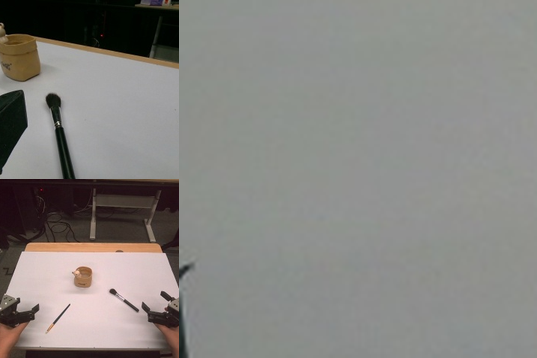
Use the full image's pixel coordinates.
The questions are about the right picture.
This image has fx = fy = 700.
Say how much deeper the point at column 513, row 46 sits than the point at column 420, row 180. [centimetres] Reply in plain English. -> Compared with the point at column 420, row 180, the point at column 513, row 46 is farther from the lens by 5.3 cm.
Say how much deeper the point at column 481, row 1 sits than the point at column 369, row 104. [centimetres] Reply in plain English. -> Compared with the point at column 369, row 104, the point at column 481, row 1 is farther from the lens by 5.1 cm.
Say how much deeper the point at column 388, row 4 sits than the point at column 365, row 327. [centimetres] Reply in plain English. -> Compared with the point at column 365, row 327, the point at column 388, row 4 is farther from the lens by 10.8 cm.
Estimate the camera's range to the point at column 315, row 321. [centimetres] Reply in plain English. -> The camera sees the point at column 315, row 321 at a depth of 16.9 cm.
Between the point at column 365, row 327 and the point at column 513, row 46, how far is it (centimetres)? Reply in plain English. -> The Euclidean distance from the point at column 513, row 46 to the point at column 365, row 327 measures 13.7 cm.
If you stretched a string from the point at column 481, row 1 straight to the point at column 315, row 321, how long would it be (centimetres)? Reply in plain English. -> Going straight from the point at column 481, row 1 to the point at column 315, row 321 covers 16.6 cm.
